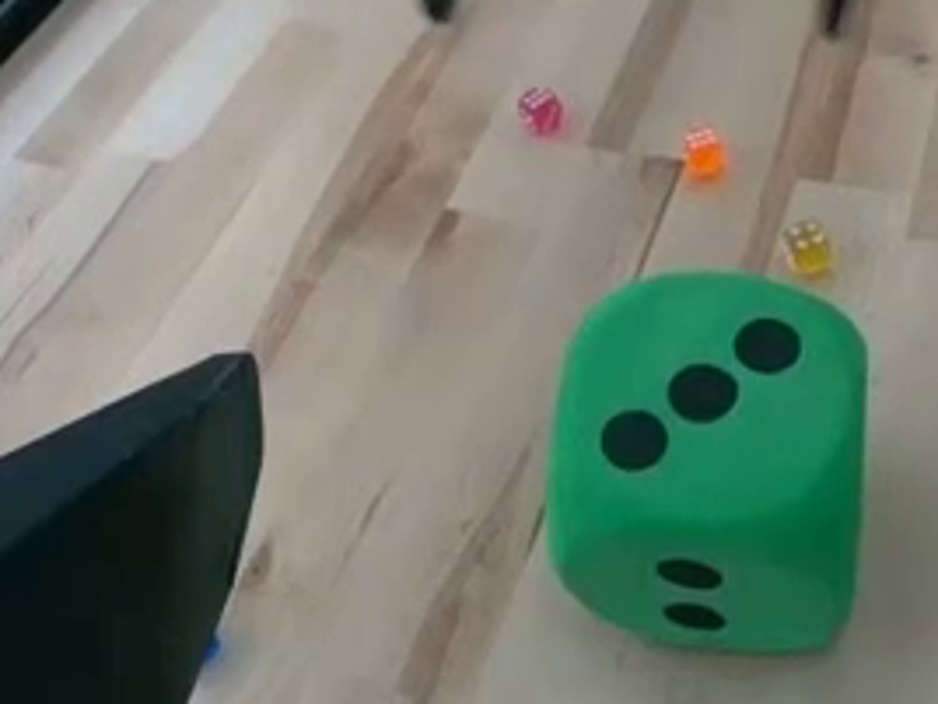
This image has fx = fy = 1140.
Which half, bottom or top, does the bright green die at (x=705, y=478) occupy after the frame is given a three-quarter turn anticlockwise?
bottom
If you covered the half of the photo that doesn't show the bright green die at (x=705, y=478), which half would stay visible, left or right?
right
